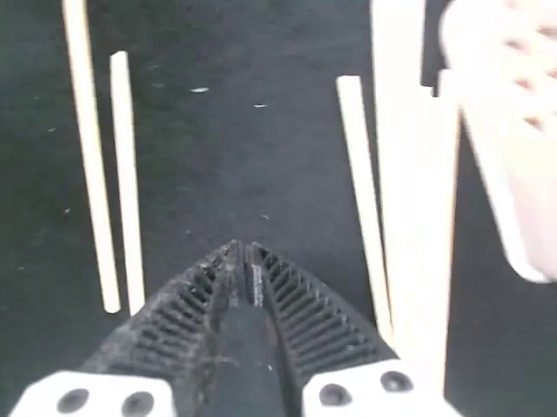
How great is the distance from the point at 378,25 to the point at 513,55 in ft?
0.182

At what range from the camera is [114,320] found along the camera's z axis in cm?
17.5

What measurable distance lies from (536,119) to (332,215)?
0.293 feet

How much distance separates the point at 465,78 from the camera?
0.177 metres

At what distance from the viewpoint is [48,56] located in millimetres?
160

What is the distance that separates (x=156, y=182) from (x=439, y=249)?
0.439 ft

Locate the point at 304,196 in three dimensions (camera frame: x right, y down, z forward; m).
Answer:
(0.014, -0.003, 0.178)

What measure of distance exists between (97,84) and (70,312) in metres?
0.098

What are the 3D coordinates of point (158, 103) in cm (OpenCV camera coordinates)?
(-4.8, -4.2, 16.7)

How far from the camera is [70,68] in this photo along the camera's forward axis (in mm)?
161

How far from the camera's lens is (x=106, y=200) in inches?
6.64

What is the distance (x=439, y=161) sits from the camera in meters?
0.183

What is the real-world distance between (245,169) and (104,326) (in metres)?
0.093

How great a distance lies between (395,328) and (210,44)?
0.155 meters

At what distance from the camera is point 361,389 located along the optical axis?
0.074 metres

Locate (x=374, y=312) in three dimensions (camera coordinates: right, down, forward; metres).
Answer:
(0.048, 0.052, 0.188)

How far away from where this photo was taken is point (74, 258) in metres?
0.170

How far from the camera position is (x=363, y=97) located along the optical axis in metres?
0.176
